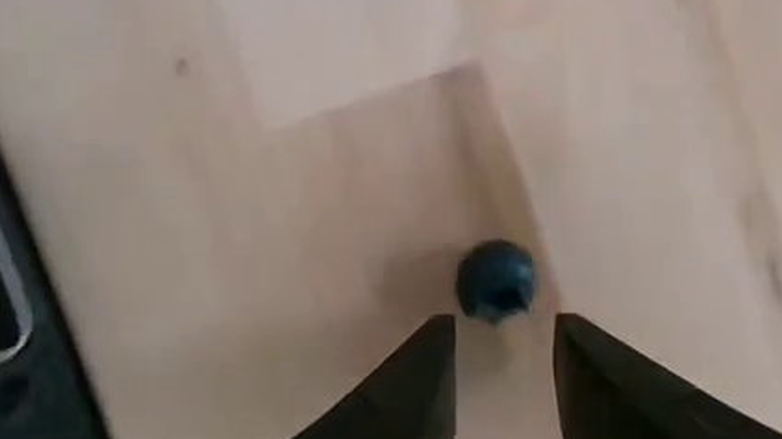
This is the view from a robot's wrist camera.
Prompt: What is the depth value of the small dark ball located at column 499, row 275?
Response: 10.9 centimetres

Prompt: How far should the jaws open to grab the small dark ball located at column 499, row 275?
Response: 1.4 centimetres

